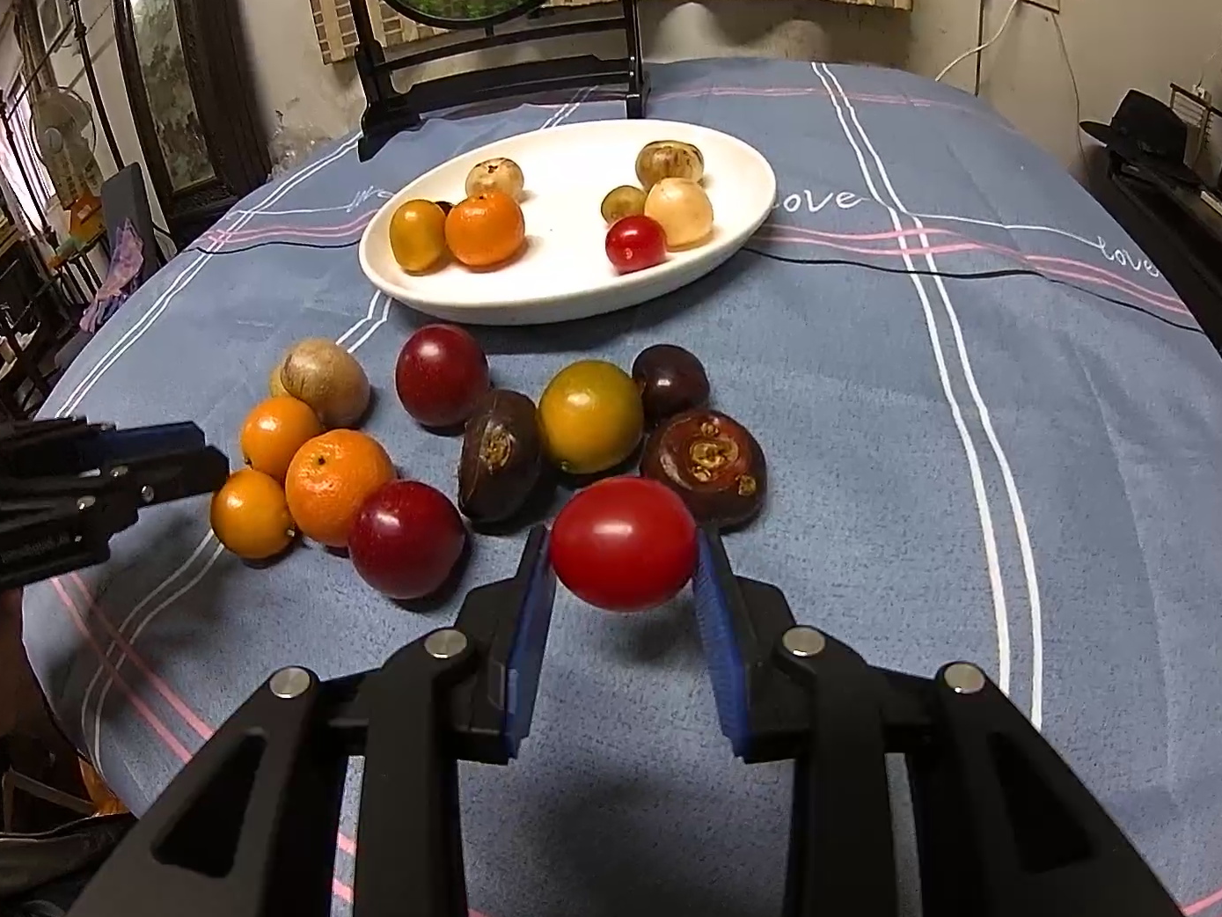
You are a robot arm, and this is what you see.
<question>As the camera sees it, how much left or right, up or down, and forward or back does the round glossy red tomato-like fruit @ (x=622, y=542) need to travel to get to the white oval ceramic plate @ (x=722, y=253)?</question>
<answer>right by 4.4 cm; up by 9.6 cm; forward by 13.3 cm</answer>
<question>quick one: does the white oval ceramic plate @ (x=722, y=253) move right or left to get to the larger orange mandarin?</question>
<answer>left</answer>
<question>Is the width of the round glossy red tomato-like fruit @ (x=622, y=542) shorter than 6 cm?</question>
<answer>yes</answer>
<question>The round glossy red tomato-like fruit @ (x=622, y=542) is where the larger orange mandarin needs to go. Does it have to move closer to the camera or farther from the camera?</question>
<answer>closer</answer>
